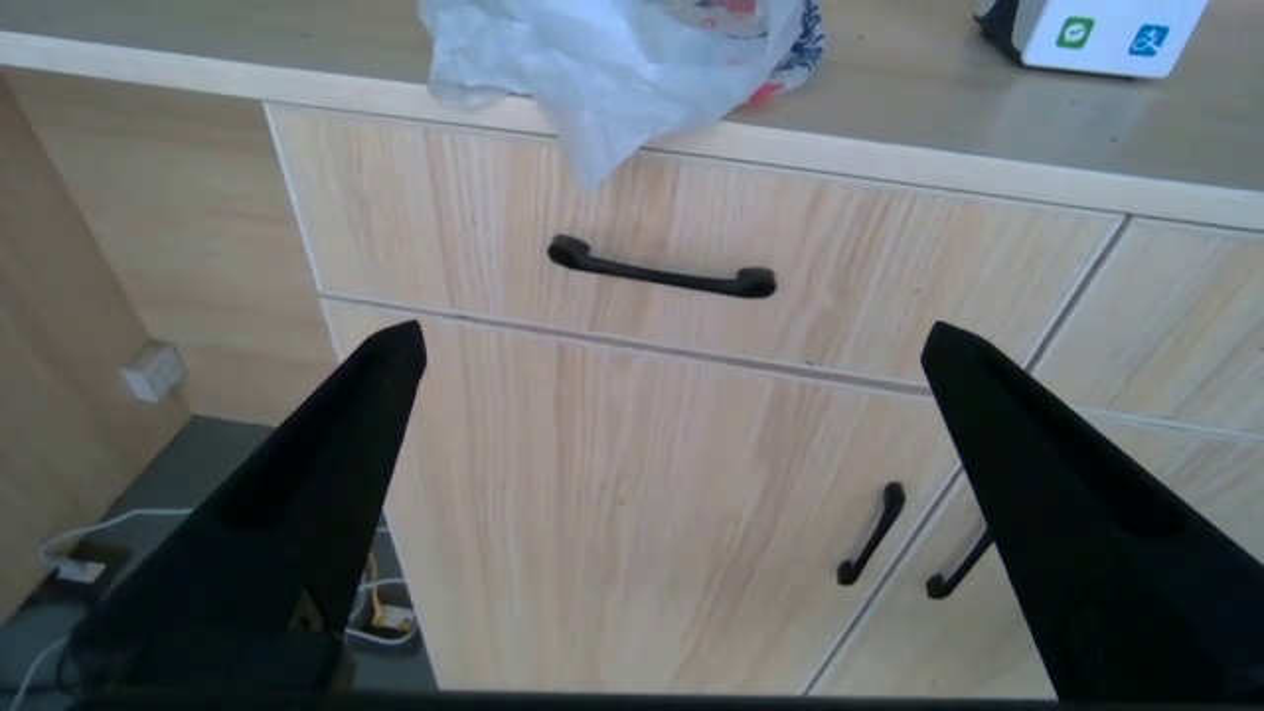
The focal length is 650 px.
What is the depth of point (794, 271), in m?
0.359
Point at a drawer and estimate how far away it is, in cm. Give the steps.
Location: (437, 206)
Edges: (294, 199), (1061, 305)
Span in the image = sqrt((1061 - 294)^2 + (305 - 199)^2) = 774 px
True span ≈ 43.2 cm
Depth = focal length * true span / span in the image = 650 * 43.2 / 774 = 36.3 cm
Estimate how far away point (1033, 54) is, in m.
0.407
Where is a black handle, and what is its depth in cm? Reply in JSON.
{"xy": [753, 285], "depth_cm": 35.5}
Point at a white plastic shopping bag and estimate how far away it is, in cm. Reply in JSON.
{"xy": [634, 68], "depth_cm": 27.6}
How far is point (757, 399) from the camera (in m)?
0.428
